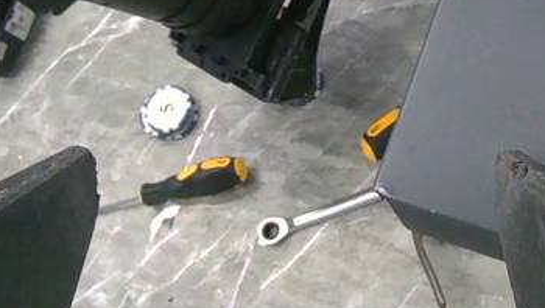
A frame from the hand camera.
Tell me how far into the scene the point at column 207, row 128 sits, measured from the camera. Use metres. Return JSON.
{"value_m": 0.543}
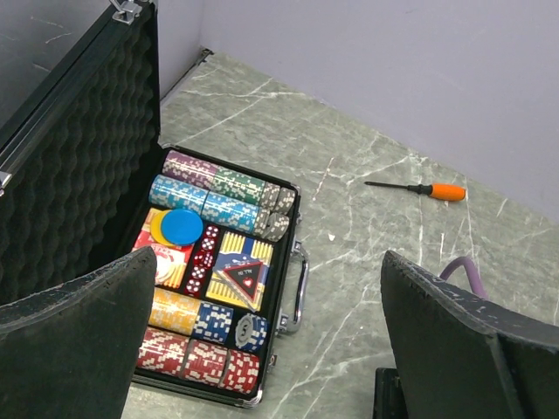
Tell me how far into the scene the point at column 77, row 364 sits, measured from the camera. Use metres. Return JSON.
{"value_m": 0.092}
